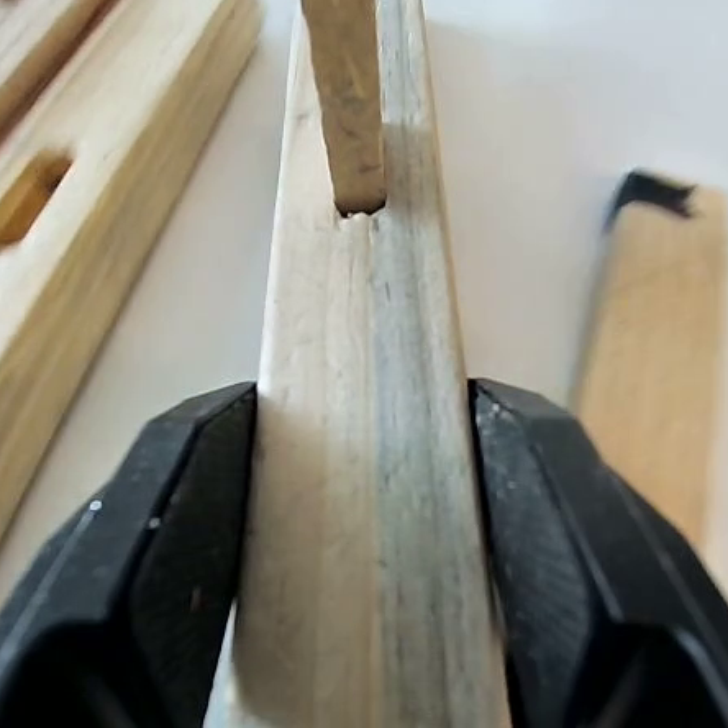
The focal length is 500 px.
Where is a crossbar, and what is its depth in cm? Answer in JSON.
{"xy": [341, 58], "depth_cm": 8.2}
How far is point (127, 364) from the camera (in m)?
0.121
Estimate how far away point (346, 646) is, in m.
0.073
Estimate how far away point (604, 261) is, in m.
0.128
